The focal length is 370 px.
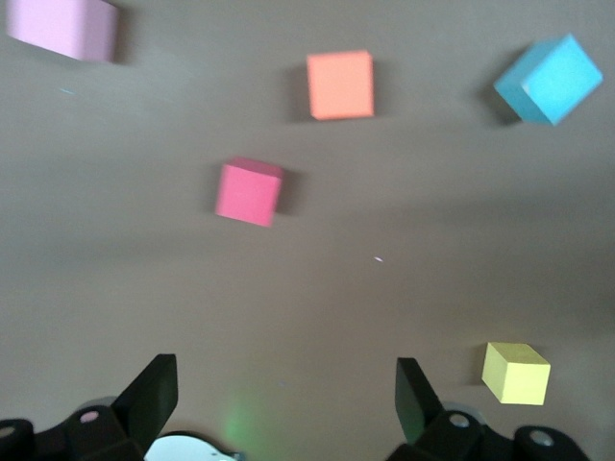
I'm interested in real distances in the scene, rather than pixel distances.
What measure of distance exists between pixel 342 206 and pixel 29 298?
0.462m

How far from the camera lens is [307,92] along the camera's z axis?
0.434m

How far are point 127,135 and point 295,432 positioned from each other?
1.712 feet

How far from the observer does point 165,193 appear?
1.558 ft

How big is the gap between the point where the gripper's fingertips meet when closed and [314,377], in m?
0.447

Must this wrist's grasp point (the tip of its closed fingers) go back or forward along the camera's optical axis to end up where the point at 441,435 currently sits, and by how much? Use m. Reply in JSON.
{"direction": "back", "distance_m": 0.066}

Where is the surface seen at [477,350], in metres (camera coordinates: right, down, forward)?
(0.254, 0.176, 0.565)

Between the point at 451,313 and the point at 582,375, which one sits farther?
the point at 582,375

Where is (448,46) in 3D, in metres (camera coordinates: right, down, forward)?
(0.156, -0.213, 0.418)

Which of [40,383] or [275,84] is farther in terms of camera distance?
[40,383]

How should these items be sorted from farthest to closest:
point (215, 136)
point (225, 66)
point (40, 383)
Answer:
point (40, 383) → point (215, 136) → point (225, 66)

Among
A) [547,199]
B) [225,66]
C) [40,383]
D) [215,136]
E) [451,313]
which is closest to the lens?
[225,66]

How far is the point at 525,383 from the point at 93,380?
641 mm

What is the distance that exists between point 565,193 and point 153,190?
53.2 cm

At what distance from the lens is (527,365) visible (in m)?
0.503

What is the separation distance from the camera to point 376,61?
0.423m

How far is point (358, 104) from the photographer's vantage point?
0.379 m

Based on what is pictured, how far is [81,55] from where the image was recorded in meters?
0.371

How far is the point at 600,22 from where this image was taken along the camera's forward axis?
1.350 ft

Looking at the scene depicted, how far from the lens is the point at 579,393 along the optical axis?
59.7 centimetres

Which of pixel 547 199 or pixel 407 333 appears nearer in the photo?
pixel 547 199

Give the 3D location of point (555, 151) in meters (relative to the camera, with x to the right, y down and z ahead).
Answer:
(0.306, -0.104, 0.461)

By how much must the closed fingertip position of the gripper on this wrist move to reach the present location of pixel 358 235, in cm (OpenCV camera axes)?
(7.5, -6.1, 33.4)

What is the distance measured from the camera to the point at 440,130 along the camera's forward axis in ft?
1.479

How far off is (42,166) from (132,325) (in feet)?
0.801

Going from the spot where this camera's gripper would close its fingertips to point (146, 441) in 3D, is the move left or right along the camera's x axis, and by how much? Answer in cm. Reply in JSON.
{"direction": "left", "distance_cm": 4.4}

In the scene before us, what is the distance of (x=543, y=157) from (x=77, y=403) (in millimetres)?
775
